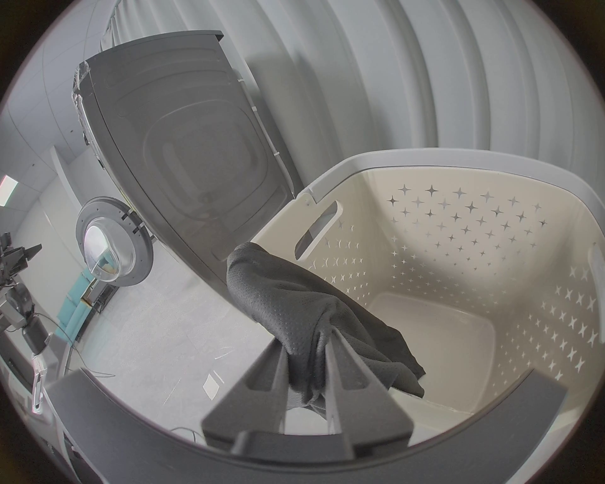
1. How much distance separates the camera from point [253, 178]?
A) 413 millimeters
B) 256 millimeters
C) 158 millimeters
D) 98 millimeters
A
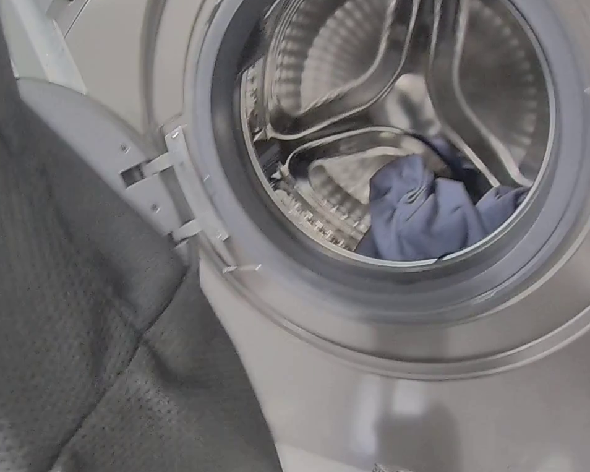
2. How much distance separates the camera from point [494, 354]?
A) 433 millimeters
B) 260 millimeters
B
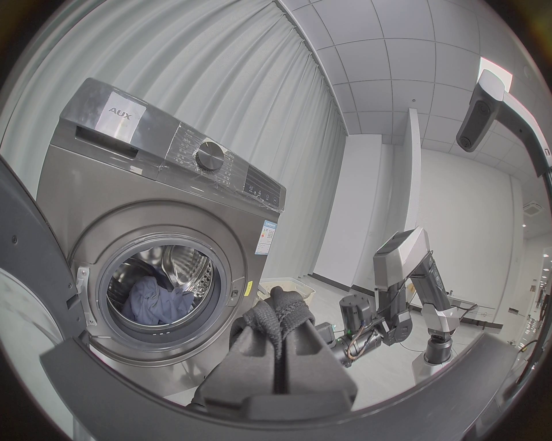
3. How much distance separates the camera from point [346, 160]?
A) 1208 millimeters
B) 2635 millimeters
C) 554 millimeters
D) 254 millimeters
B
